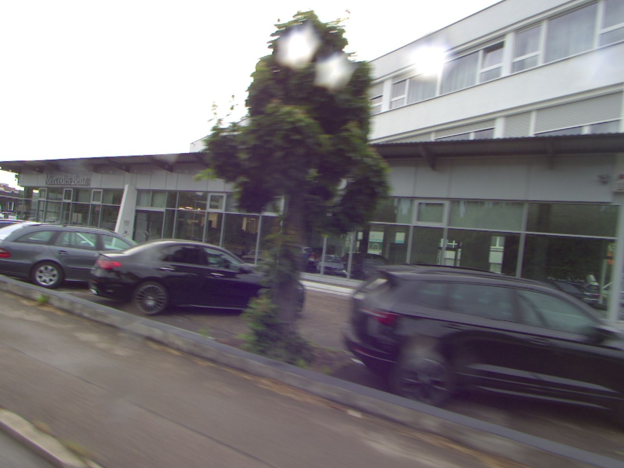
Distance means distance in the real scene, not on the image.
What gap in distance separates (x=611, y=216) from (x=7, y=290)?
57.2 ft

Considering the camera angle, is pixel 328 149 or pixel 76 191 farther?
pixel 76 191

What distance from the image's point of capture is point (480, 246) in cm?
2492

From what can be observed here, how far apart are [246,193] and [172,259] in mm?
2437

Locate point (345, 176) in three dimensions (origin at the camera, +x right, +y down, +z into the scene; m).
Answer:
(0.47, -0.78, 6.03)

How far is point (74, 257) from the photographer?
9.43m

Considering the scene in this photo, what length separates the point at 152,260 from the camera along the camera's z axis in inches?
313

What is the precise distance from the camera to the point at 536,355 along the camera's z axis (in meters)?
4.95

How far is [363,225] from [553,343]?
2899 millimetres

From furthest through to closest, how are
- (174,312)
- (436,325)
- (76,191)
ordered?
(76,191)
(174,312)
(436,325)

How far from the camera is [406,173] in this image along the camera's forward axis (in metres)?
15.7

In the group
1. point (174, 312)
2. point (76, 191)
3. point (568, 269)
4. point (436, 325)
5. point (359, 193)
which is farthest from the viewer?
point (76, 191)

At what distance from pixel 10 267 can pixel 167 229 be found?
57.7ft

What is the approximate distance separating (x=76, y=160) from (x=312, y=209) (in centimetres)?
2384

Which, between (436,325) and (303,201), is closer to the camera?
(436,325)

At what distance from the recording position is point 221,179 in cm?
654

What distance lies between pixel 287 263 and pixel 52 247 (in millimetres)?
6545

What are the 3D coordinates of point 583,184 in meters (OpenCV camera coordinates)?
(7.91, -1.39, 13.05)

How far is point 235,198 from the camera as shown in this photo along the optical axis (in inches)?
276

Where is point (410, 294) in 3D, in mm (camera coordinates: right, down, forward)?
(1182, 709, 5163)

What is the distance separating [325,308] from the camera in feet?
38.7

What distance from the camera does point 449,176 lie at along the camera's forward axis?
14998mm
